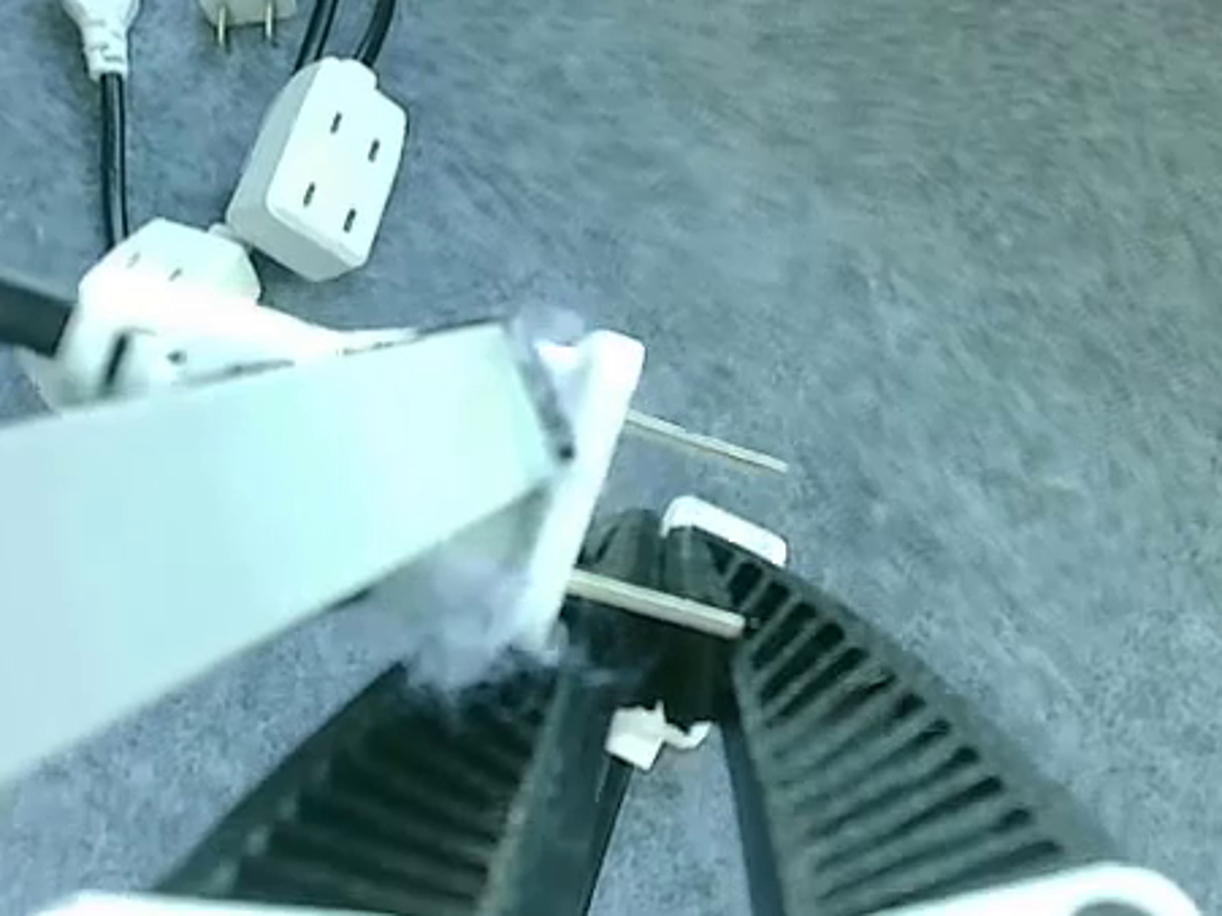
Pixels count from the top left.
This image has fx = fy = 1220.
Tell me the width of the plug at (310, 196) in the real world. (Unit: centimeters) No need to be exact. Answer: 4 centimeters.
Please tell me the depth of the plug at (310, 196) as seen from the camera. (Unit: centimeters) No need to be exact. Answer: 30 centimeters.
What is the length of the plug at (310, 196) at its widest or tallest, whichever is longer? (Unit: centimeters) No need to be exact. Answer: 5 centimeters.
